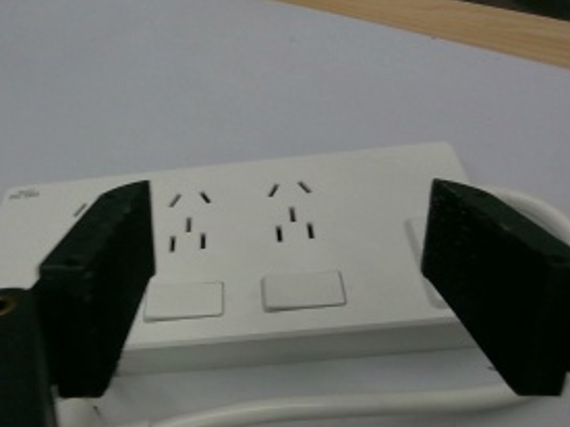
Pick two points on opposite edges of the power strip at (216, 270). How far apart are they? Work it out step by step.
True span ≈ 8.8 cm
Opposite edges: (208, 165), (224, 366)
Span in pixels = √((224 - 208)² + (366 - 165)²) = 202 px
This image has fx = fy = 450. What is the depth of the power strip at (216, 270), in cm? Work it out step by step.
Distance = focal length · true span / span in pixels = 450 · 8.8 / 202 = 19.6 cm
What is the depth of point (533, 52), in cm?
31.7
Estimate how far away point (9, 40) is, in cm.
37.0
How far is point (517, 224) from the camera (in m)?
0.081
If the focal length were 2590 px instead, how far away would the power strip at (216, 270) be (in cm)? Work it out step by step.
Distance = focal length · true span / span in pixels = 2590 · 8.8 / 202 = 112.8 cm
